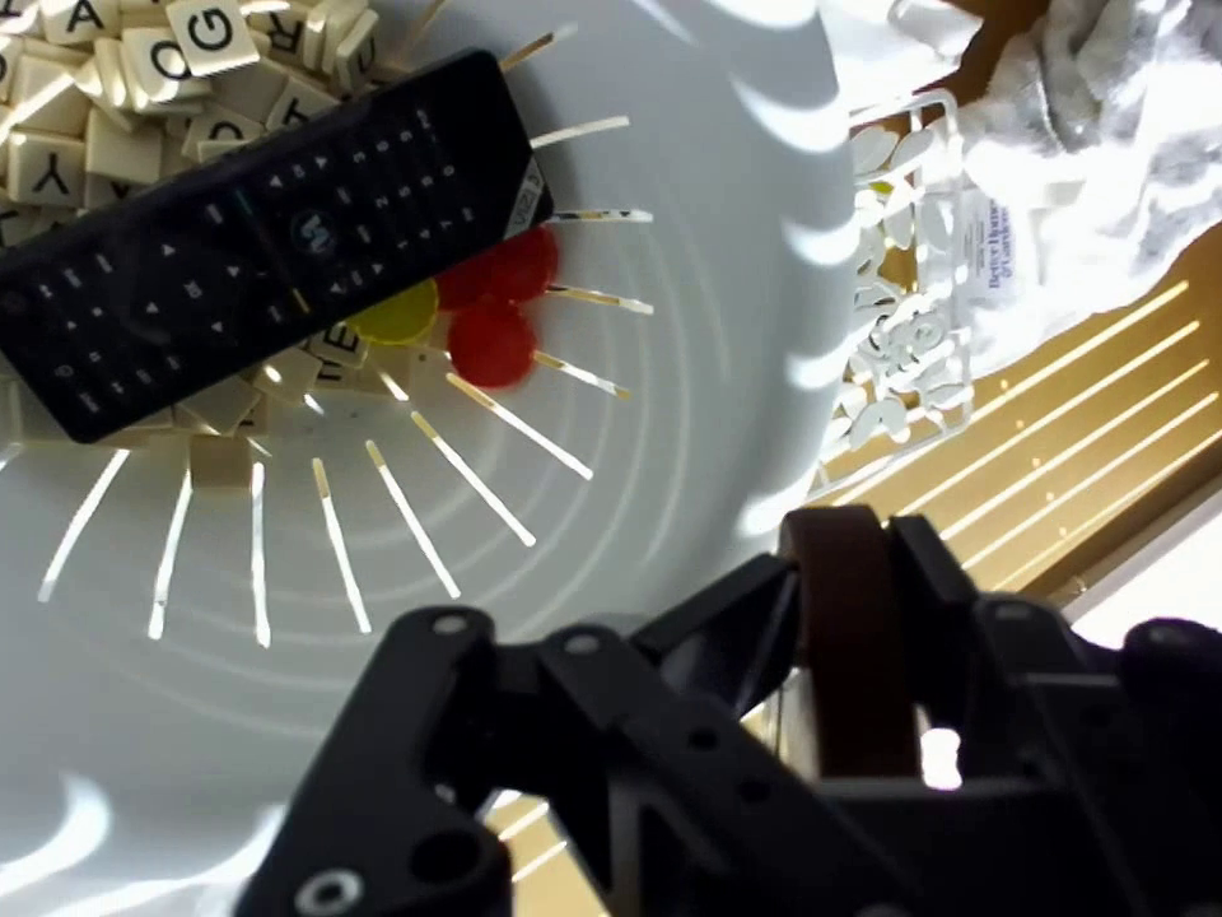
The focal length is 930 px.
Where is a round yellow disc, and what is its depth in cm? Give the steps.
Position in the image: (400, 316)
Opposite edges: (365, 340), (437, 304)
Span in the image = sqrt((437 - 365)^2 + (340 - 304)^2) = 80 px
Real span ≈ 2.5 cm
Distance = focal length * real span / span in the image = 930 * 2.5 / 80 = 29.1 cm
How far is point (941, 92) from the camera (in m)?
0.38
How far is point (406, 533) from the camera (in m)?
0.31
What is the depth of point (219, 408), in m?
0.28
